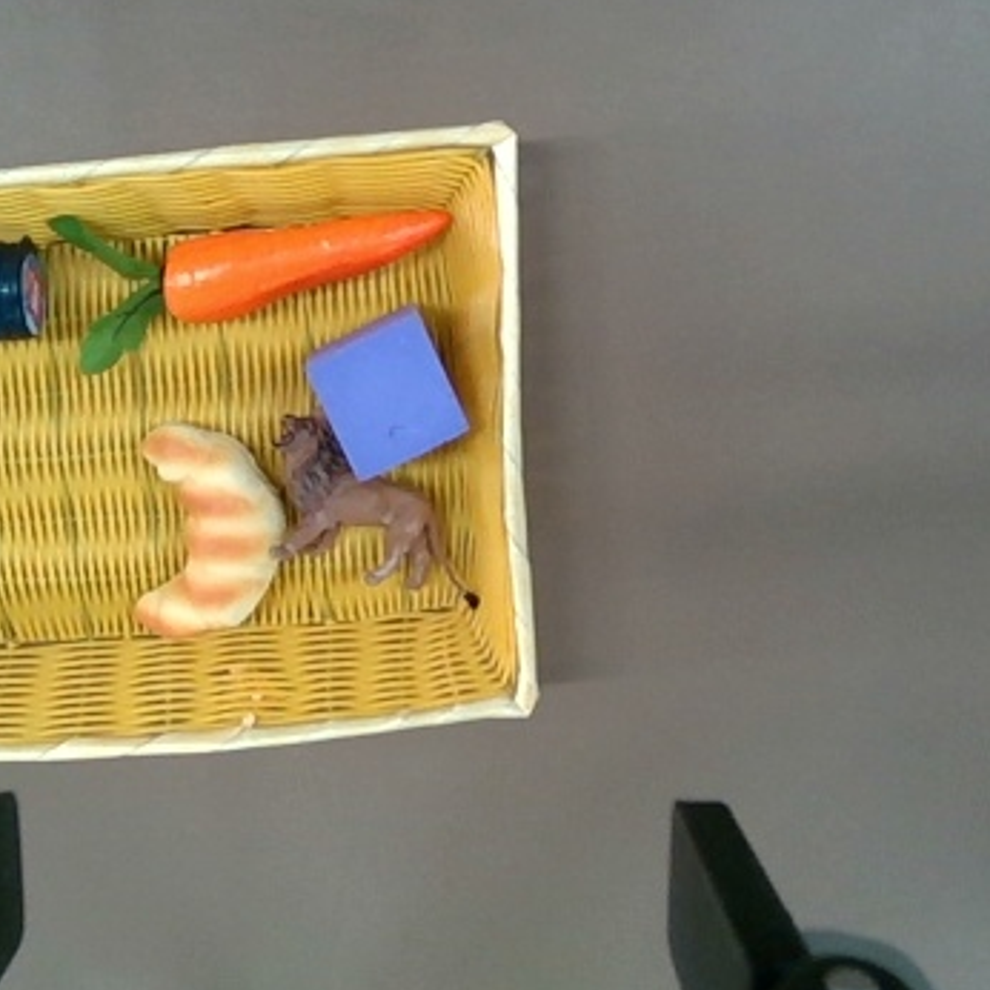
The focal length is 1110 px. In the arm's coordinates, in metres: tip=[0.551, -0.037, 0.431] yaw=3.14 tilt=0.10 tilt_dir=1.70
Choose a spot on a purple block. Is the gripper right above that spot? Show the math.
Purple block: pixel (381, 387)
Spot straight below the gripper: (388, 382)
Error right in the image ≈ -0.003 m
Error up in the image ≈ -0.002 m
Image right, in the arm's axes = (cos(yaw), sin(yaw)) = (cos(3.14), sin(3.14)) = (-1.000, 0.002)
Image up, in the arm's axes = (-sin(yaw), cos(yaw)) = (-0.002, -1.000)
Move = error right × image right + error up × image up = -0.003 × (-1.000, 0.002) + (-0.002) × (-0.002, -1.000) = (0.003, 0.002) m
Target = tip + move = (0.551, -0.037) + (0.003, 0.002) = (0.554, -0.035) m
Length of the move = √(0.003² + 0.002²) = 0.004 m
Lined up (within 0.02 m)? 0.004 < 0.02, so yes
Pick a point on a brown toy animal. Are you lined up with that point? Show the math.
Brown toy animal: pixel (330, 502)
Spot straight below the gripper: (388, 382)
Error right in the image ≈ -0.031 m
Error up in the image ≈ -0.065 m
Image right, in the arm's axes = (cos(yaw), sin(yaw)) = (cos(3.14), sin(3.14)) = (-1.000, 0.002)
Image up, in the arm's axes = (-sin(yaw), cos(yaw)) = (-0.002, -1.000)
Move = error right × image right + error up × image up = -0.031 × (-1.000, 0.002) + (-0.065) × (-0.002, -1.000) = (0.031, 0.065) m
Target = tip + move = (0.551, -0.037) + (0.031, 0.065) = (0.582, 0.028) m
Length of the move = √(0.031² + 0.065²) = 0.072 m
Lined up (within 0.02 m)? 0.072 ≥ 0.02, so no
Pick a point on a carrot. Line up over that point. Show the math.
Carrot: pixel (224, 276)
Spot straight below the gripper: (388, 382)
Error right in the image ≈ -0.077 m
Error up in the image ≈ 0.050 m
Image right, in the arm's axes = (cos(yaw), sin(yaw)) = (cos(3.14), sin(3.14)) = (-1.000, 0.002)
Image up, in the arm's axes = (-sin(yaw), cos(yaw)) = (-0.002, -1.000)
Move = error right × image right + error up × image up = -0.077 × (-1.000, 0.002) + 0.050 × (-0.002, -1.000) = (0.077, -0.050) m
Target = tip + move = (0.551, -0.037) + (0.077, -0.050) = (0.628, -0.087) m
Length of the move = √(0.077² + (-0.050)²) = 0.092 m
Lined up before moving (within 0.02 m)? 0.092 ≥ 0.02, so no
